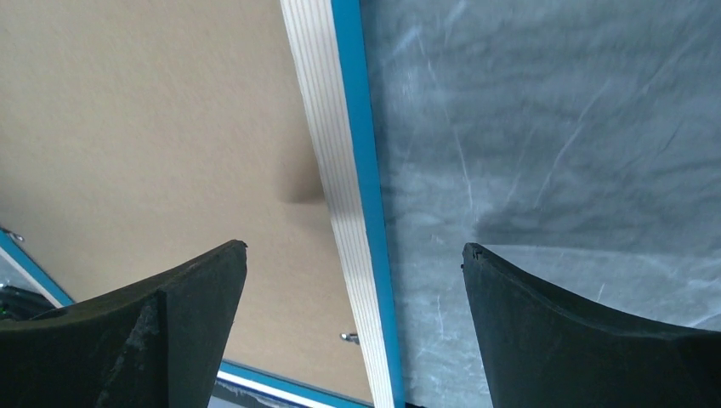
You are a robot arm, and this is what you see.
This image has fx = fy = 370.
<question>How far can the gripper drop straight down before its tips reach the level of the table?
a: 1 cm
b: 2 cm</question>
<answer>b</answer>
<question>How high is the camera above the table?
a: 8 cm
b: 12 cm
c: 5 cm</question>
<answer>b</answer>
